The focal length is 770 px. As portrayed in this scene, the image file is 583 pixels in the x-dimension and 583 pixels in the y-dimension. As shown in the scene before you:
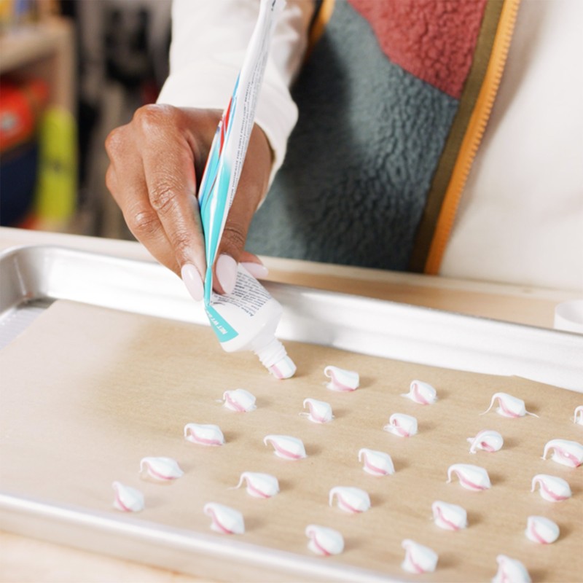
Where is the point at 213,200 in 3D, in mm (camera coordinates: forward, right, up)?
(411, -41, 48)

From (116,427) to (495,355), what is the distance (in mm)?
226

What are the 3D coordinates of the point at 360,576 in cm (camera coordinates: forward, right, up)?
(30, 3, -11)

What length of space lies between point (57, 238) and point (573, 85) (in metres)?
0.44

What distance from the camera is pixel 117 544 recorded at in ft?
1.04

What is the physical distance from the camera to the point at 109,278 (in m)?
0.52

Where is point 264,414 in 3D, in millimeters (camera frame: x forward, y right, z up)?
(417, -14, -66)

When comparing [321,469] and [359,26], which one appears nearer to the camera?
[321,469]

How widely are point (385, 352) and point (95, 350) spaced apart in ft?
0.59

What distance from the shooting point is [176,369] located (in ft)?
1.49

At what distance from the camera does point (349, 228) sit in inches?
28.0

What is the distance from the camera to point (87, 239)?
25.3 inches

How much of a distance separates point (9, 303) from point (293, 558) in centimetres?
31

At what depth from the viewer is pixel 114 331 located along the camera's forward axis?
0.49m

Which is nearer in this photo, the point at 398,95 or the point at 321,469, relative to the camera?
the point at 321,469

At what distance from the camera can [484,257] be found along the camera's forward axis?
0.68 m

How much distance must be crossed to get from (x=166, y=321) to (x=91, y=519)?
206 millimetres

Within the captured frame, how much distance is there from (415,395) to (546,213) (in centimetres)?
29

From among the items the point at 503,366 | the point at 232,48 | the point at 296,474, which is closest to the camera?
the point at 296,474

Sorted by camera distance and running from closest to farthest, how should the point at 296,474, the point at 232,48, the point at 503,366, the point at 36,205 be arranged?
1. the point at 296,474
2. the point at 503,366
3. the point at 232,48
4. the point at 36,205

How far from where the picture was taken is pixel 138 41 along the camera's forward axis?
1521 mm

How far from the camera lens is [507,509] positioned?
1.16 feet

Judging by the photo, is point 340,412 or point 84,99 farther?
point 84,99
